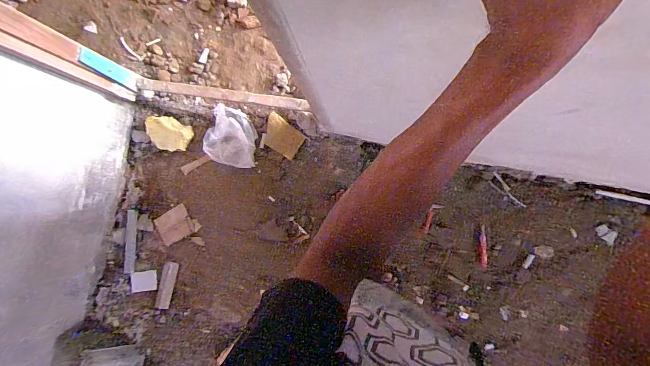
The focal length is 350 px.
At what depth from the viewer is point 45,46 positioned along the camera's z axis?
0.97 m

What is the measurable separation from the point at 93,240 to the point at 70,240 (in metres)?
0.09

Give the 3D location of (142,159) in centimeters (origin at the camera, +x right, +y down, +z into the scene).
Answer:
(-75.9, -9.8, 145.8)

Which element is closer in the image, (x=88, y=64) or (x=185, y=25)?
(x=88, y=64)

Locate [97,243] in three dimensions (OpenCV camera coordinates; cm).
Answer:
(-88.1, 23.6, 135.8)

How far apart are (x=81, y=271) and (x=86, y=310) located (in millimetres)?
154

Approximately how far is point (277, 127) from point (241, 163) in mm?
222

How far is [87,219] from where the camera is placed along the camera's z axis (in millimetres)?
1271

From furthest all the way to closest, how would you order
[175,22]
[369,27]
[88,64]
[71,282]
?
[175,22] → [71,282] → [88,64] → [369,27]

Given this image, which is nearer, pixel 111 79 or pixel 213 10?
pixel 111 79

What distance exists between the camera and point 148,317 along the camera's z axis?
1.38m

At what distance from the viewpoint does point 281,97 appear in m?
1.28

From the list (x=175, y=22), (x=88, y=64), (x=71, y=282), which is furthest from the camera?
(x=175, y=22)

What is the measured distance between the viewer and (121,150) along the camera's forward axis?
1.34 meters

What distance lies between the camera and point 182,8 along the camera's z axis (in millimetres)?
1446

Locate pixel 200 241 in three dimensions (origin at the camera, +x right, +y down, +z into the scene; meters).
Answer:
(-0.510, 0.238, 1.431)

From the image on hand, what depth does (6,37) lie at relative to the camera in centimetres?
86.0

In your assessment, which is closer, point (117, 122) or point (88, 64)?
point (88, 64)

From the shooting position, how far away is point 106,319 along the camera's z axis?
1.32 metres

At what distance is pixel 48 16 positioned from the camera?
4.192ft

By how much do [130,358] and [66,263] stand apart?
1.390 feet

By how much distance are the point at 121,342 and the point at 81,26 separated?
1232 mm

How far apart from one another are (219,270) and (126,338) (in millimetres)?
406
